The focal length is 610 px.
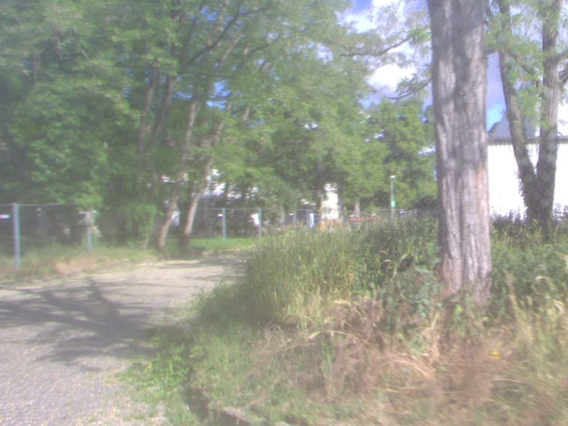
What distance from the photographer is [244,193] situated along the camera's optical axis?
126ft

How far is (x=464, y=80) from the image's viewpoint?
4.82 metres

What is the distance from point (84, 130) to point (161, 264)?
4.85m

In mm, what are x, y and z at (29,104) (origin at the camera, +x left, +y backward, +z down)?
(7268, -19778, -3066)

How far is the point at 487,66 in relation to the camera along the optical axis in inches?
190

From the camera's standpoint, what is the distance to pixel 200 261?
23015 mm

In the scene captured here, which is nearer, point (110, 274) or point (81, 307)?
point (81, 307)

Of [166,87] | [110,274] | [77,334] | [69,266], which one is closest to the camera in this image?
[77,334]

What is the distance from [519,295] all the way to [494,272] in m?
0.51

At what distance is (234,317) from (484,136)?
413cm

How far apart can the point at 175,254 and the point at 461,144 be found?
72.5ft

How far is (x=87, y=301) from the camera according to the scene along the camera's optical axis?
12.6m

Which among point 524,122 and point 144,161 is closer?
point 524,122

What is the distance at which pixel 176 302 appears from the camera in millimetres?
12260

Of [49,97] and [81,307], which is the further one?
[49,97]

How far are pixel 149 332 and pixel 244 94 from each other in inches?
545

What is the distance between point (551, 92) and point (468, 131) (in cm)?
979

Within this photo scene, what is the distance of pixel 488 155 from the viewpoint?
4910 millimetres

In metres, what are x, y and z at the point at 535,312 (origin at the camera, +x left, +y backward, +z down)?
(-2.06, -4.73, 0.79)

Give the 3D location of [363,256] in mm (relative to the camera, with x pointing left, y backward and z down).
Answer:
(-1058, -8034, 559)

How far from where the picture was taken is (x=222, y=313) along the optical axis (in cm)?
791

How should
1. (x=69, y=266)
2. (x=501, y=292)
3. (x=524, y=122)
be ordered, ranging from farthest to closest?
(x=69, y=266), (x=524, y=122), (x=501, y=292)

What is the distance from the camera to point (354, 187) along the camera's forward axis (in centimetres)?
5534
